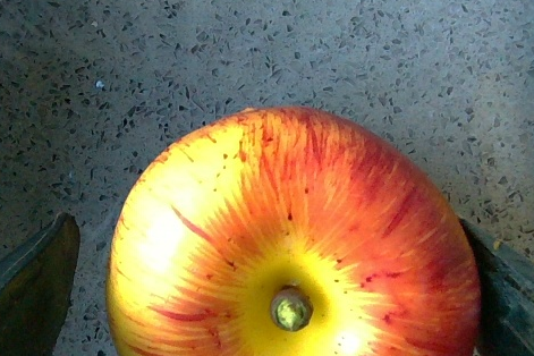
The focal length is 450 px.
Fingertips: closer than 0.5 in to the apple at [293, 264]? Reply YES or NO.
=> NO
